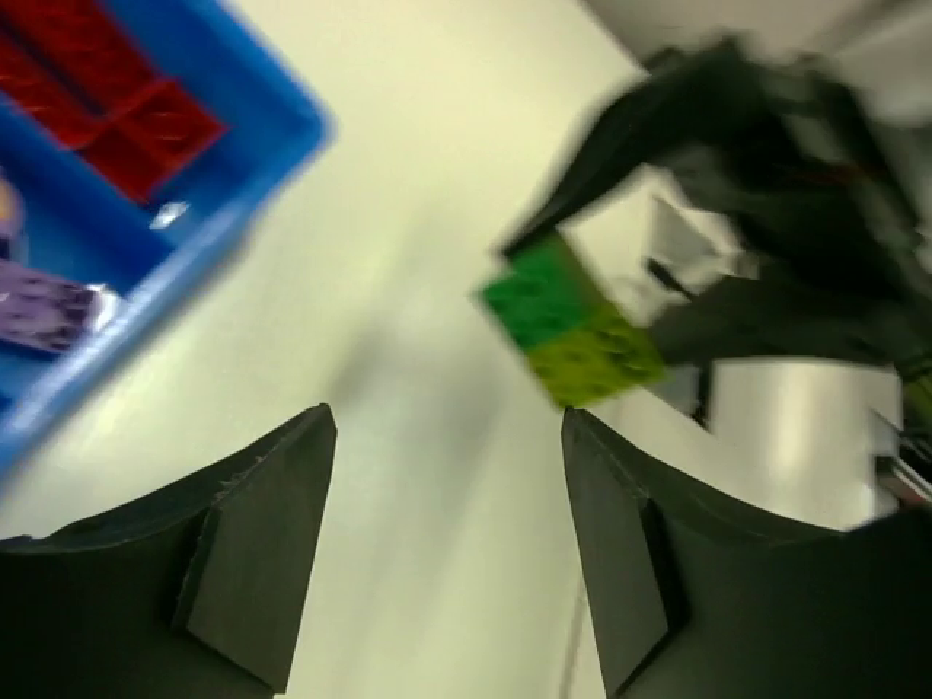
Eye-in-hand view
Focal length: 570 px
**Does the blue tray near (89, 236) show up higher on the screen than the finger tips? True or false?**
True.

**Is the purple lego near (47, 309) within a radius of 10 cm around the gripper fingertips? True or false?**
false

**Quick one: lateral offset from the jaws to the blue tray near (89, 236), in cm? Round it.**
That's 17 cm to the left.

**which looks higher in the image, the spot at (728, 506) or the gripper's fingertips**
The gripper's fingertips are higher in the image.

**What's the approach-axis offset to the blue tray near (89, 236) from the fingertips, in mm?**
Close to 125 mm.

